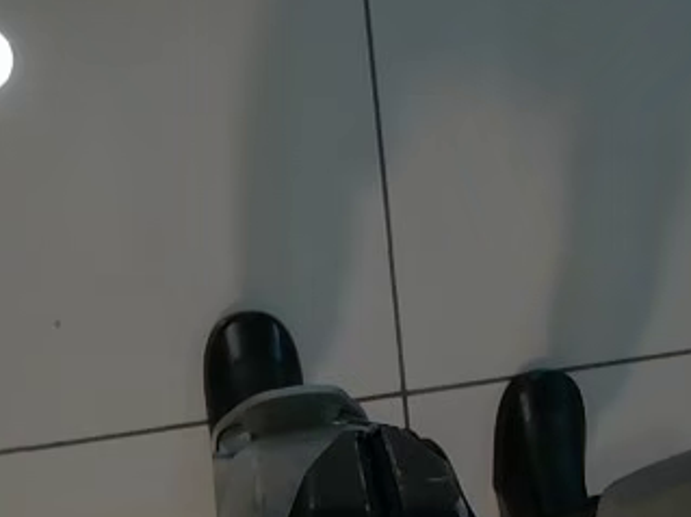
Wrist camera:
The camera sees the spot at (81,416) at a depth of 24.3 in.
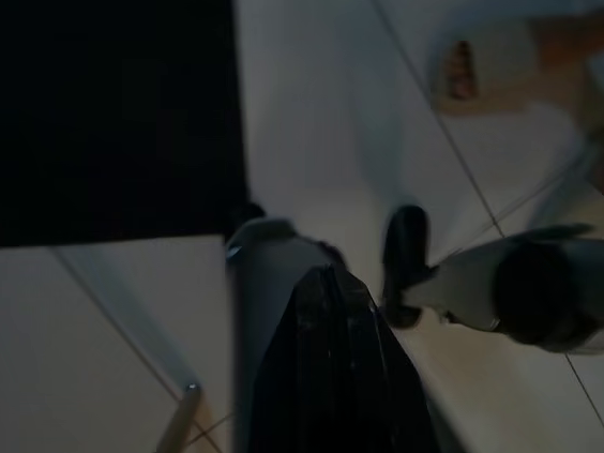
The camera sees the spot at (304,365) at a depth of 2.8 in.
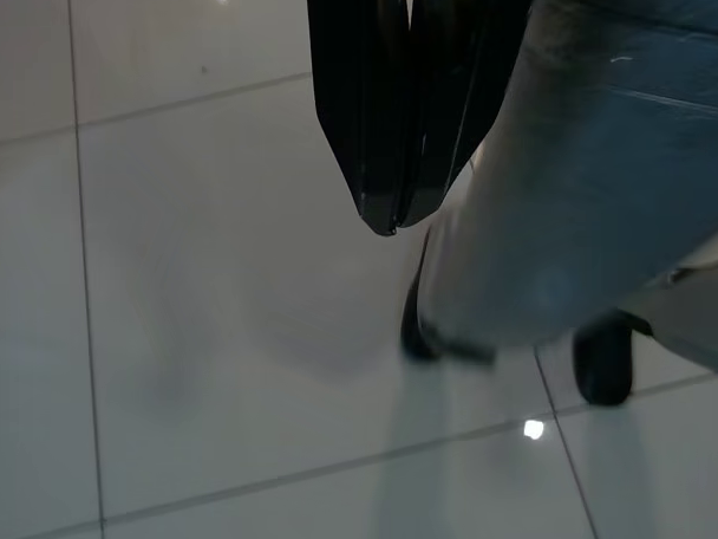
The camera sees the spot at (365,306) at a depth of 23.8 in.
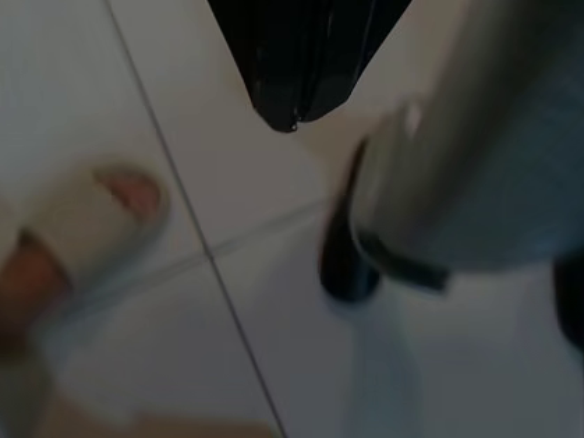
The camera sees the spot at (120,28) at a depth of 24.5 in.
